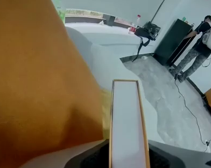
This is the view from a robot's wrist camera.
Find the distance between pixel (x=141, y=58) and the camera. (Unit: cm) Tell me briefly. The depth is 136.5 cm.
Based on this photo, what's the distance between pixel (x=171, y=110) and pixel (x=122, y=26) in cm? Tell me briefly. Around 118.8 cm, point to point.
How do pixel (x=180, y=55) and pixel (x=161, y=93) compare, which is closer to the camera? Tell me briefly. The closer one is pixel (x=161, y=93).
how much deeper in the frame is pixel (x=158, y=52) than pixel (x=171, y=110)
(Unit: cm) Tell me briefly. Estimated 87.6 cm.
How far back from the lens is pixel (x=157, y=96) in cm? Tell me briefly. About 78.9 cm.
